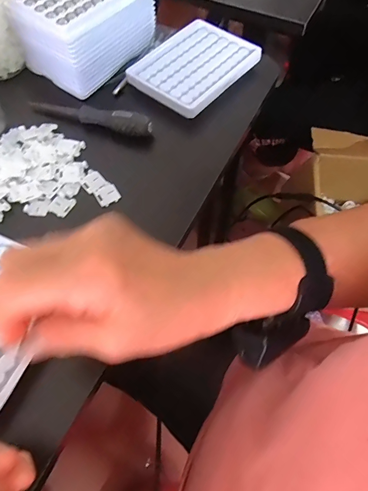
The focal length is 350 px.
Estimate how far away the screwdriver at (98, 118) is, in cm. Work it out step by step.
Edge pixels: (32, 110), (152, 127)
Real span parallel to the image plane ≈ 12.8 cm
Span in the image = sqrt((152 - 32)^2 + (127 - 110)^2) = 121 px
Distance = focal length * real span / span in the image = 350 * 12.8 / 121 = 37.0 cm
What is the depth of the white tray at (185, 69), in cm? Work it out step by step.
Edge pixels: (125, 75), (261, 51)
Real span parallel to the image plane ≈ 15.6 cm
Span in the image = sqrt((261 - 125)^2 + (75 - 51)^2) = 138 px
Distance = focal length * real span / span in the image = 350 * 15.6 / 138 = 39.6 cm
